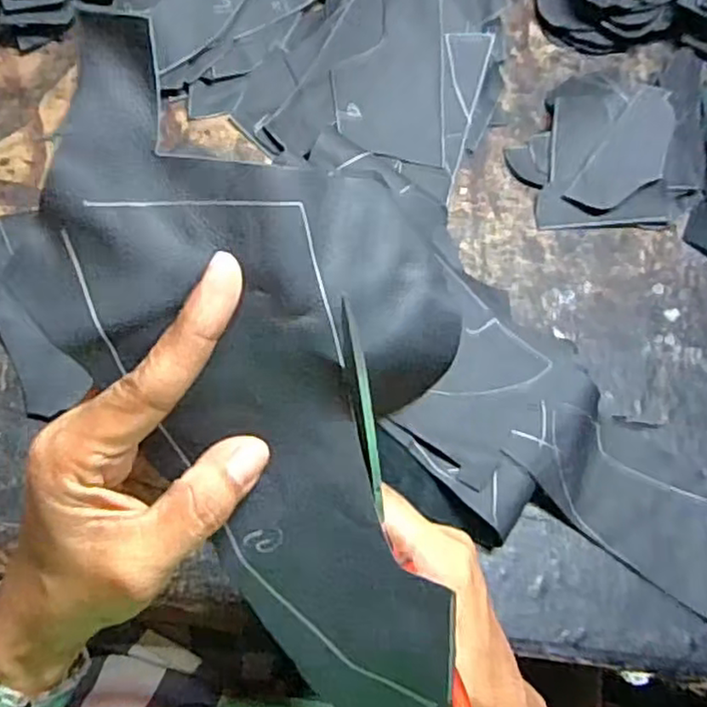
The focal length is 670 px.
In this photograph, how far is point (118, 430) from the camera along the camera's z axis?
0.195 m

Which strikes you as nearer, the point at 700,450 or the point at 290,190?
the point at 290,190

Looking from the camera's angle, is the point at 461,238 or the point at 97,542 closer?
the point at 97,542

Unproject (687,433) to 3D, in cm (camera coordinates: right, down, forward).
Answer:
(21.2, 5.3, 46.5)

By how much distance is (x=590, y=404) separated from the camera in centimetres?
44.1

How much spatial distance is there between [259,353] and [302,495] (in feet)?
0.168

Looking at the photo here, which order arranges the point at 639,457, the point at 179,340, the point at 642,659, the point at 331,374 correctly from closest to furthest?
the point at 179,340
the point at 331,374
the point at 642,659
the point at 639,457

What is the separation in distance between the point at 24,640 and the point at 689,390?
1.402 feet

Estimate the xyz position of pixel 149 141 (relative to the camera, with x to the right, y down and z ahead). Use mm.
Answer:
(-61, -62, 193)

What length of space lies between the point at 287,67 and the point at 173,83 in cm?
8.8

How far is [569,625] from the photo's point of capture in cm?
40.4

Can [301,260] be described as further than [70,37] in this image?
No

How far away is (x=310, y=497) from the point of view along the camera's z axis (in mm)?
226

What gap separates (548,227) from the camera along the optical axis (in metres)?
0.511

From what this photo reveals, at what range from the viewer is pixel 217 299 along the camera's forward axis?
7.62 inches

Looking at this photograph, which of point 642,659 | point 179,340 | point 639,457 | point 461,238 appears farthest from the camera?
point 461,238

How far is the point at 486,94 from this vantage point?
0.527 metres

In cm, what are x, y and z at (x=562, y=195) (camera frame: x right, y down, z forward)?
(14.7, -11.3, 51.2)

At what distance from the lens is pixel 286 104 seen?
1.669ft

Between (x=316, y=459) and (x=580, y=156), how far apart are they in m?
0.383

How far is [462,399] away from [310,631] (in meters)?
0.216

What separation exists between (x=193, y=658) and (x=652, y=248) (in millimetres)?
426

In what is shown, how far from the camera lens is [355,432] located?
0.223 m
